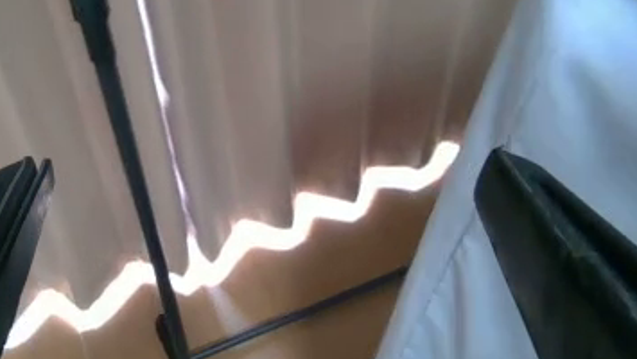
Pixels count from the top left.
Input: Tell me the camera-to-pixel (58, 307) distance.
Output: about 1114 millimeters
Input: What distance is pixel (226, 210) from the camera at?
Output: about 1144 millimeters
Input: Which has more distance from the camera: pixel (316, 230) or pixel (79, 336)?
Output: pixel (316, 230)
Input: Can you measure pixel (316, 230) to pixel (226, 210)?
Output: about 273 millimeters
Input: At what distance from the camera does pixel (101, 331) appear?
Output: about 1151 millimeters
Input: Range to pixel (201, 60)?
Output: about 894 millimeters
